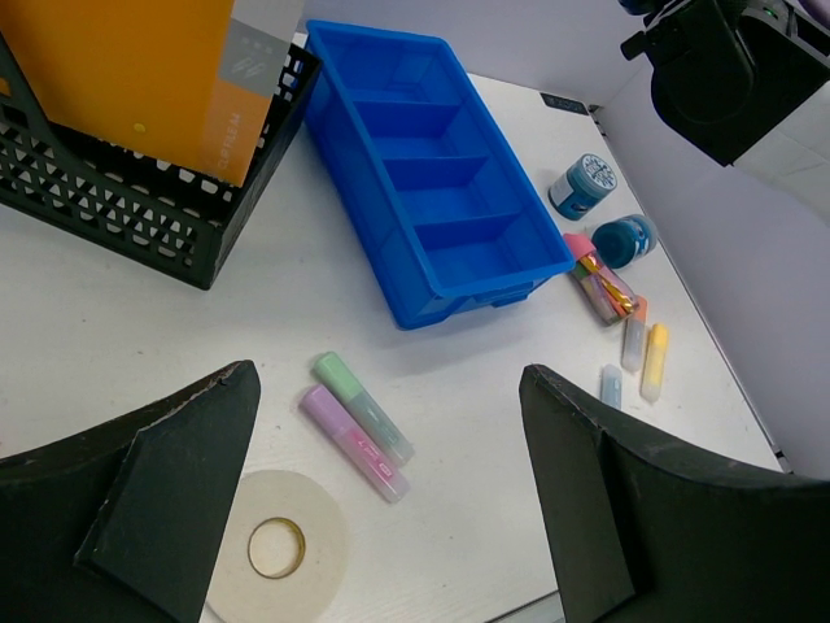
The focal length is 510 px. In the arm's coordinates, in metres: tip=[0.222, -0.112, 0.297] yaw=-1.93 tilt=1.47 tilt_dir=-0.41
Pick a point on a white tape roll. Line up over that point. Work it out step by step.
White tape roll: at (243, 596)
Going straight down, the gripper lands at: (220, 531)
Offset right in the picture ≈ 0.023 m
Offset up in the picture ≈ -0.041 m
Picture right, in the arm's axes = (cos(yaw), sin(yaw)) = (cos(-1.93), sin(-1.93)) = (-0.352, -0.936)
Picture up, in the arm's axes = (-sin(yaw), cos(yaw)) = (0.936, -0.352)
Move = offset right · picture right + offset up · picture up = 0.023 · (-0.352, -0.936) + (-0.041) · (0.936, -0.352) = (-0.046, -0.007) m
New position = tip + move = (0.222, -0.112) + (-0.046, -0.007) = (0.176, -0.119) m
Distance to move = √((-0.046)² + (-0.007)²) = 0.047 m
Lined up already (within 0.02 m)? 0.047 ≥ 0.02, so no
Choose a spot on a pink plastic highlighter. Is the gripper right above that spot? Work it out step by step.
Pink plastic highlighter: at (318, 403)
Going straight down, the gripper lands at: (220, 531)
Offset right in the picture ≈ 0.056 m
Offset up in the picture ≈ 0.102 m
Picture right, in the arm's axes = (cos(yaw), sin(yaw)) = (cos(-1.93), sin(-1.93)) = (-0.352, -0.936)
Picture up, in the arm's axes = (-sin(yaw), cos(yaw)) = (0.936, -0.352)
Move = offset right · picture right + offset up · picture up = 0.056 · (-0.352, -0.936) + 0.102 · (0.936, -0.352) = (0.076, -0.088) m
New position = tip + move = (0.222, -0.112) + (0.076, -0.088) = (0.298, -0.200) m
Distance to move = √(0.076² + (-0.088)²) = 0.116 m
Lined up (within 0.02 m)? 0.116 ≥ 0.02, so no
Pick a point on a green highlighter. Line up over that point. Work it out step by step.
Green highlighter: at (332, 373)
Going straight down, the gripper lands at: (220, 531)
Offset right in the picture ≈ 0.065 m
Offset up in the picture ≈ 0.131 m
Picture right, in the arm's axes = (cos(yaw), sin(yaw)) = (cos(-1.93), sin(-1.93)) = (-0.352, -0.936)
Picture up, in the arm's axes = (-sin(yaw), cos(yaw)) = (0.936, -0.352)
Move = offset right · picture right + offset up · picture up = 0.065 · (-0.352, -0.936) + 0.131 · (0.936, -0.352) = (0.100, -0.107) m
New position = tip + move = (0.222, -0.112) + (0.100, -0.107) = (0.322, -0.219) m
Distance to move = √(0.100² + (-0.107)²) = 0.146 m
Lined up already (within 0.02 m)? 0.146 ≥ 0.02, so no
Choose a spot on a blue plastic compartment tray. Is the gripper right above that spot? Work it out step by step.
Blue plastic compartment tray: at (459, 236)
Going straight down, the gripper lands at: (220, 531)
Offset right in the picture ≈ 0.192 m
Offset up in the picture ≈ 0.323 m
Picture right, in the arm's axes = (cos(yaw), sin(yaw)) = (cos(-1.93), sin(-1.93)) = (-0.352, -0.936)
Picture up, in the arm's axes = (-sin(yaw), cos(yaw)) = (0.936, -0.352)
Move = offset right · picture right + offset up · picture up = 0.192 · (-0.352, -0.936) + 0.323 · (0.936, -0.352) = (0.235, -0.293) m
New position = tip + move = (0.222, -0.112) + (0.235, -0.293) = (0.457, -0.405) m
Distance to move = √(0.235² + (-0.293)²) = 0.376 m
Lined up (within 0.02 m)? 0.376 ≥ 0.02, so no
